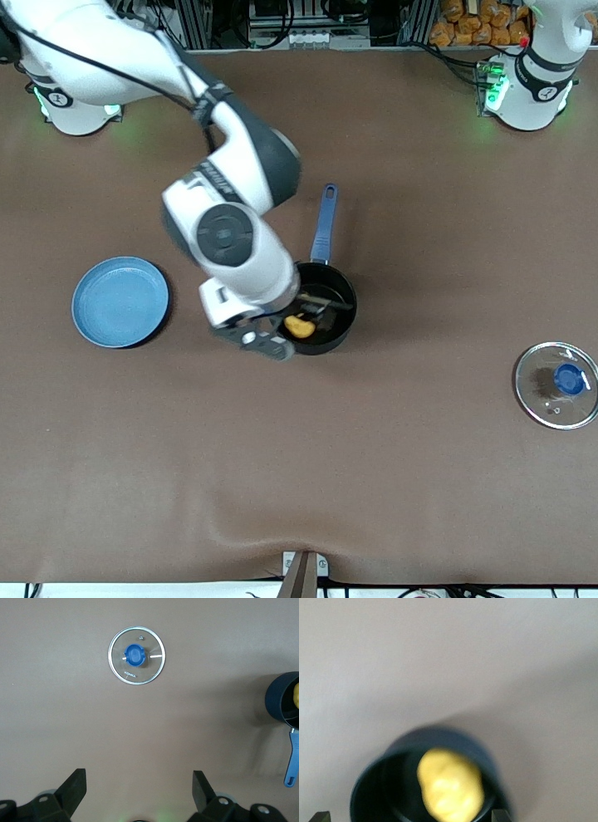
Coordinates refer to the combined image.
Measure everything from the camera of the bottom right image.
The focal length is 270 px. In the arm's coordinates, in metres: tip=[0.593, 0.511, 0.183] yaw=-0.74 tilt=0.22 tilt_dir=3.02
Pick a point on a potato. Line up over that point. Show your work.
Potato: pixel (450, 787)
Going straight down, the gripper lands at: (442, 736)
Gap right in the image ≈ 0.012 m
Gap up in the image ≈ -0.047 m
Image right, in the arm's axes = (cos(yaw), sin(yaw)) = (cos(-0.74), sin(-0.74)) = (0.738, -0.674)
Image up, in the arm's axes = (-sin(yaw), cos(yaw)) = (0.674, 0.738)
Move = gap right × image right + gap up × image up = 0.012 × (0.738, -0.674) + (-0.047) × (0.674, 0.738) = (-0.023, -0.043) m
New position = tip + move = (0.593, 0.511) + (-0.023, -0.043) = (0.570, 0.468) m
Length of the move = √((-0.023)² + (-0.043)²) = 0.049 m
Lined up before the move (within 0.02 m)? 0.049 ≥ 0.02, so no
